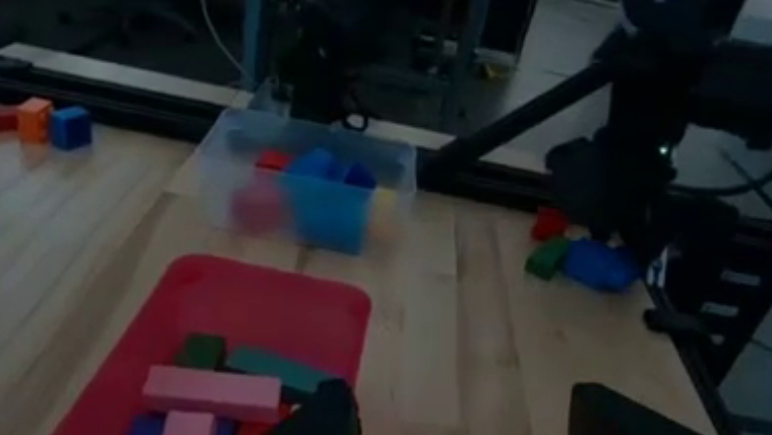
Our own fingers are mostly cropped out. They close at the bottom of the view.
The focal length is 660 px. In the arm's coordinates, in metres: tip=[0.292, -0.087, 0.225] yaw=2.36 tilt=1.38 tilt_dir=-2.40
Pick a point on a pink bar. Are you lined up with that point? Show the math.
Pink bar: at (239, 397)
Spot straight below the gripper: below the image
Gap right in the image ≈ -0.066 m
Gap up in the image ≈ 0.205 m
Image right, in the arm's axes = (cos(yaw), sin(yaw)) = (cos(2.36), sin(2.36)) = (-0.710, 0.704)
Image up, in the arm's axes = (-sin(yaw), cos(yaw)) = (-0.704, -0.710)
Move = gap right · image right + gap up · image up = -0.066 · (-0.710, 0.704) + 0.205 · (-0.704, -0.710) = (-0.097, -0.192) m
Target = tip + move = (0.292, -0.087) + (-0.097, -0.192) = (0.195, -0.279) m
Length of the move = √((-0.097)² + (-0.192)²) = 0.215 m
Lined up (within 0.02 m)? 0.215 ≥ 0.02, so no
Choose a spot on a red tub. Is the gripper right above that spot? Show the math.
Red tub: at (294, 314)
Spot straight below the gripper: below the image
Gap right in the image ≈ -0.049 m
Gap up in the image ≈ 0.282 m
Image right, in the arm's axes = (cos(yaw), sin(yaw)) = (cos(2.36), sin(2.36)) = (-0.710, 0.704)
Image up, in the arm's axes = (-sin(yaw), cos(yaw)) = (-0.704, -0.710)
Move = gap right · image right + gap up · image up = -0.049 · (-0.710, 0.704) + 0.282 · (-0.704, -0.710) = (-0.164, -0.235) m
Target = tip + move = (0.292, -0.087) + (-0.164, -0.235) = (0.128, -0.322) m
Length of the move = √((-0.164)² + (-0.235)²) = 0.287 m
Lined up (within 0.02 m)? 0.287 ≥ 0.02, so no
